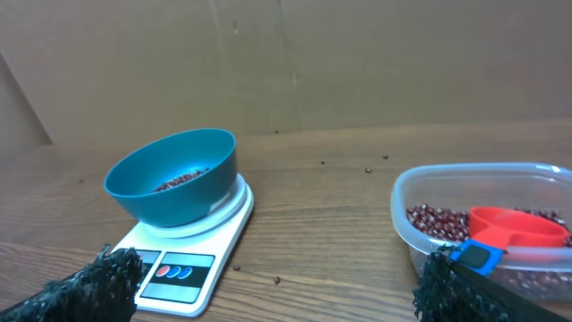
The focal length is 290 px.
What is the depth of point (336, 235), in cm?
34.3
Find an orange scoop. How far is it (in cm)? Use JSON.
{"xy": [503, 227], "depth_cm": 22.2}
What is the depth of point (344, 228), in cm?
35.1
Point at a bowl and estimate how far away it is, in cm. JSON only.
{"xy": [193, 150], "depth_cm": 44.9}
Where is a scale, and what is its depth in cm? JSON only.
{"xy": [185, 251], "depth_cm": 33.4}
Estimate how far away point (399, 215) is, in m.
0.249
